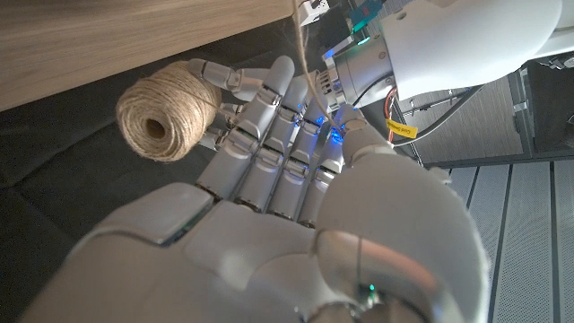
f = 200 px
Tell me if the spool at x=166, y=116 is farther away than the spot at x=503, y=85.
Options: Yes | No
No
